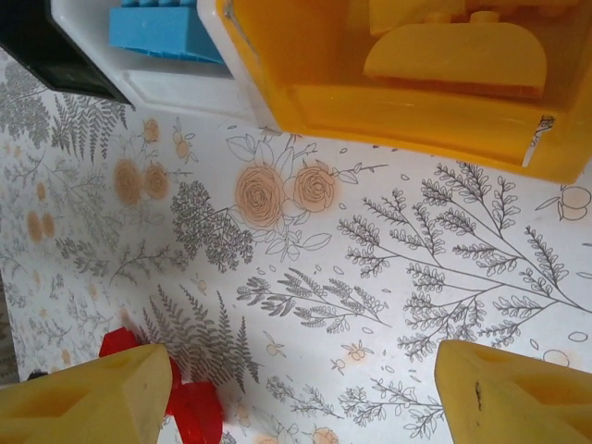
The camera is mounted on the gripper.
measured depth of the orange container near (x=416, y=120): 0.131 metres
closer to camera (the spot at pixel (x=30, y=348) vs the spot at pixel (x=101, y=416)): the spot at pixel (x=101, y=416)
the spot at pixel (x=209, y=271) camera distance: 0.268 metres
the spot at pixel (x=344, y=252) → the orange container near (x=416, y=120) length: 0.091 metres
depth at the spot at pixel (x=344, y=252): 0.202 metres
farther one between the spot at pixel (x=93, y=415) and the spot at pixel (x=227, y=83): the spot at pixel (x=227, y=83)
